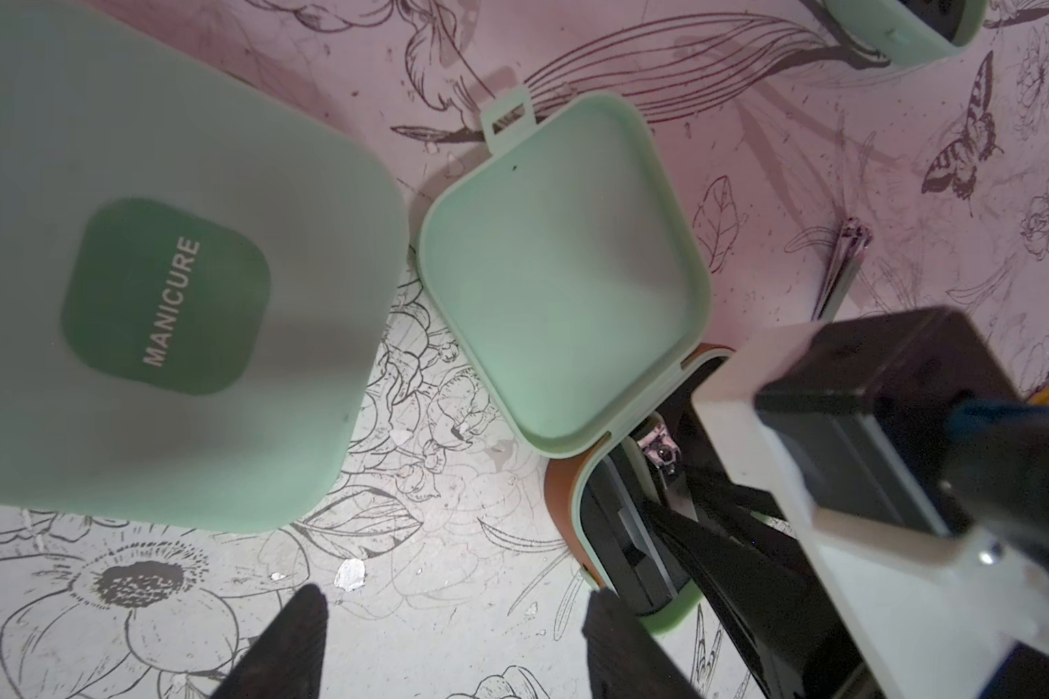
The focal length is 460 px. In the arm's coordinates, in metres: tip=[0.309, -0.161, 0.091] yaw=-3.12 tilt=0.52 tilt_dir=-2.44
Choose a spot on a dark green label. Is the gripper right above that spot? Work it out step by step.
Dark green label: at (165, 300)
Where the gripper would land: (371, 470)
Error right in the image ≈ -0.055 m
Error up in the image ≈ 0.059 m
Image right, in the arm's axes = (cos(yaw), sin(yaw)) = (cos(-3.12), sin(-3.12)) = (-1.000, -0.022)
Image up, in the arm's axes = (-sin(yaw), cos(yaw)) = (0.022, -1.000)
Move = error right × image right + error up × image up = -0.055 × (-1.000, -0.022) + 0.059 × (0.022, -1.000) = (0.056, -0.058) m
Goal = tip + move = (0.309, -0.161) + (0.056, -0.058) = (0.365, -0.219) m
Distance to move = √(0.056² + (-0.058)²) = 0.081 m
Lined up (within 0.02 m)? 0.081 ≥ 0.02, so no
